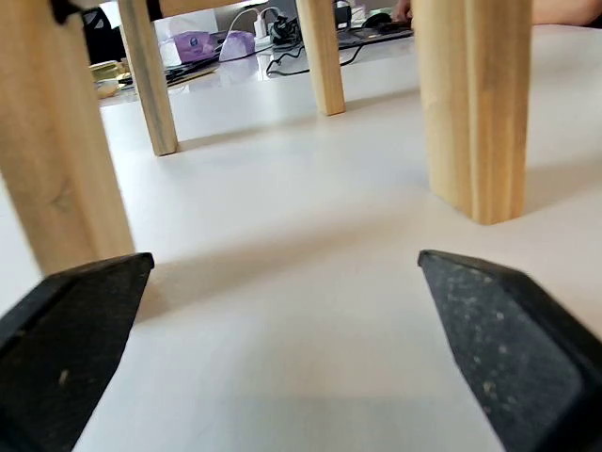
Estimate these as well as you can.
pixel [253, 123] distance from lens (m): 0.34
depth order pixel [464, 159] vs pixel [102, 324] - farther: pixel [464, 159]
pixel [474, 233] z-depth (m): 0.14
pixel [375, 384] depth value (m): 0.09
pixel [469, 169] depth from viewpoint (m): 0.14
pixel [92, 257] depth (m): 0.12
